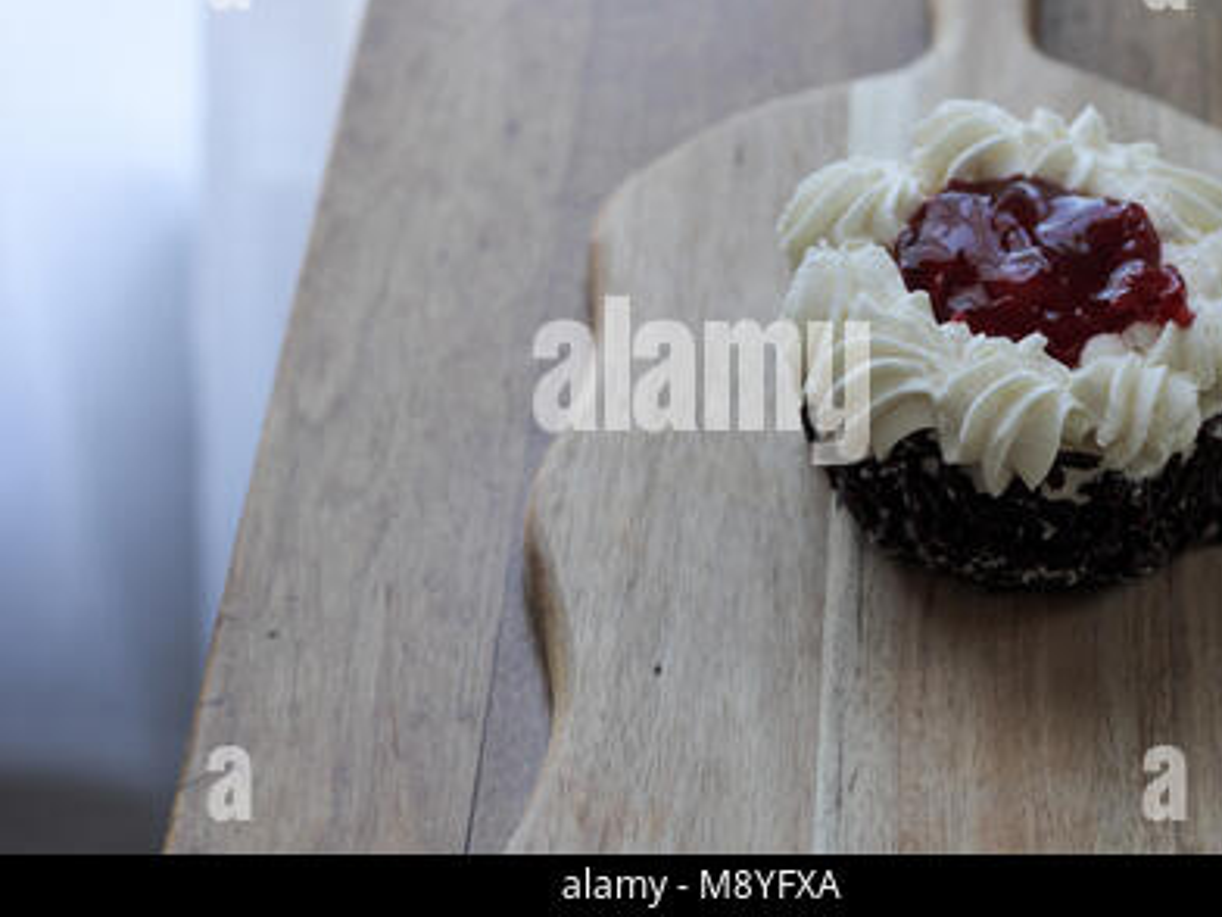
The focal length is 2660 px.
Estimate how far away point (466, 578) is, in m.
0.53
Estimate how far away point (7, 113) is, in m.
0.63
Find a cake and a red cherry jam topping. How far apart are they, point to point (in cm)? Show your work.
Cake: at (1033, 350), depth ≈ 48.2 cm
Red cherry jam topping: at (1039, 263), depth ≈ 49.5 cm
Offset in the image plane ≈ 1.7 cm
Depth offset = 49.5 - 48.2 = 1.3 cm
Total distance = √(offset in the image plane² + depth offset²) = √(1.7² + 1.3²) = 2.1 cm
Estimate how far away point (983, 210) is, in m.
0.51
